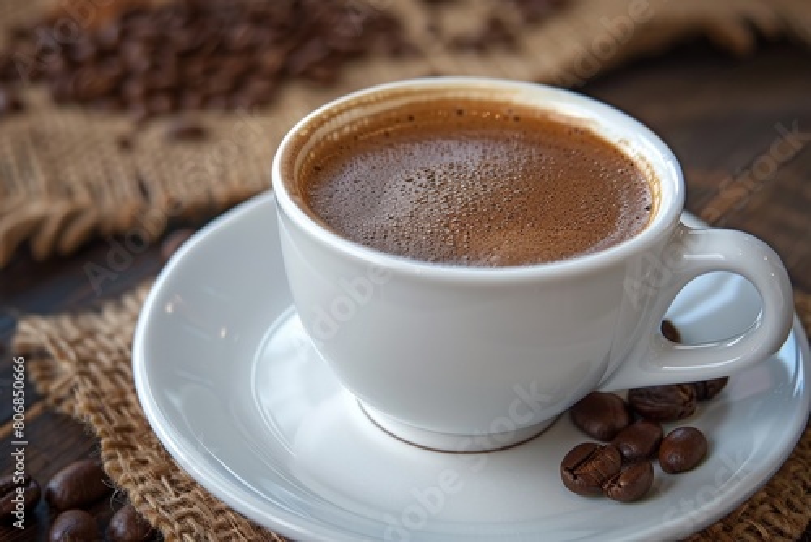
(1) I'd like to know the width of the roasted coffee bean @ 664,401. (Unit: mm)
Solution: 7 millimetres
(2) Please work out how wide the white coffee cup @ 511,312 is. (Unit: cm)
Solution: 9.0 centimetres
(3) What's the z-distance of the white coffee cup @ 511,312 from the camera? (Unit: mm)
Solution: 256 millimetres
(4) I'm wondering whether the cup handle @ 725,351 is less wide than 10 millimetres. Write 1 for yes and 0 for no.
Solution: 0
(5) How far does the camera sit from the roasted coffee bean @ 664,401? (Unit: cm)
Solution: 29.1 centimetres
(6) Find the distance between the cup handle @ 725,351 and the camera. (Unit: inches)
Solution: 10.9 inches
